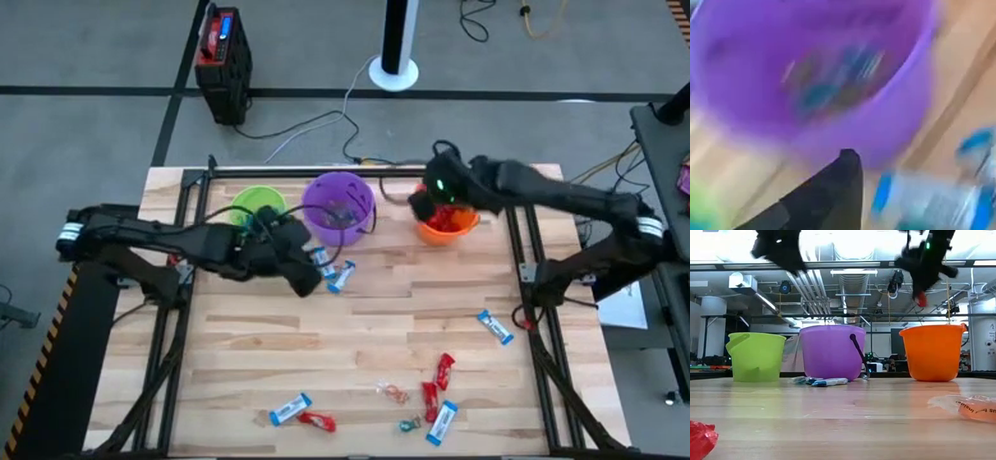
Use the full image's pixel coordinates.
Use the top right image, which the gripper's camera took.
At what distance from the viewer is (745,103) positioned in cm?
33.1

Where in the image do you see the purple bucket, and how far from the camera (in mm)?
(809, 42), 393 mm

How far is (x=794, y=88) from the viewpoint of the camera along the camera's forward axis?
15.05 inches

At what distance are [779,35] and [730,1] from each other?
61 millimetres

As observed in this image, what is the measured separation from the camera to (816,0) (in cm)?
36.5

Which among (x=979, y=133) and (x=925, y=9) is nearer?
(x=925, y=9)

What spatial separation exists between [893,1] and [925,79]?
9.3 centimetres

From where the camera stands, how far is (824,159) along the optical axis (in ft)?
0.966

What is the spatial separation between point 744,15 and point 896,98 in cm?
16.2

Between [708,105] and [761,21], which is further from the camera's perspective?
[761,21]

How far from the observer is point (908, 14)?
330 millimetres

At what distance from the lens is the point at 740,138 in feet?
0.805

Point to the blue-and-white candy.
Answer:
(931, 208)

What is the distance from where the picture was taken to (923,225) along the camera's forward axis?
12.42 inches

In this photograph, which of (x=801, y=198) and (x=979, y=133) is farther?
(x=979, y=133)

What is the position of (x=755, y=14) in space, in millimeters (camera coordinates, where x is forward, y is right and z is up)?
(345, -71, 84)

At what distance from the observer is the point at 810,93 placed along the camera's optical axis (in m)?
0.377

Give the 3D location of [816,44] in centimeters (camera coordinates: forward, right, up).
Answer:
(39.6, -2.4, 6.9)

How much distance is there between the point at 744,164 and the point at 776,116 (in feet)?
0.208
